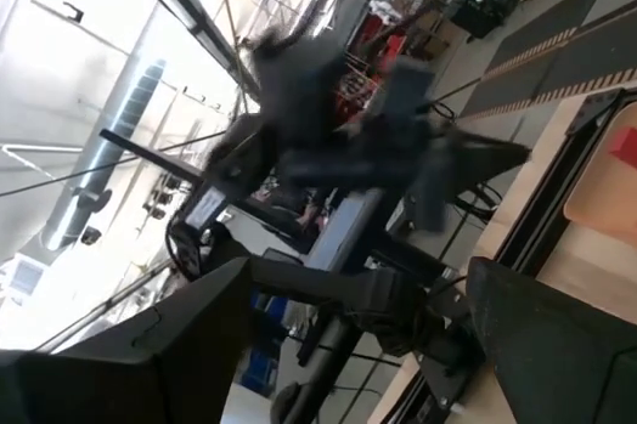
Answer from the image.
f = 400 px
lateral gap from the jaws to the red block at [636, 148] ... Right by 25.8 cm
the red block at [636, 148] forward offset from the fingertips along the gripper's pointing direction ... 23.7 cm
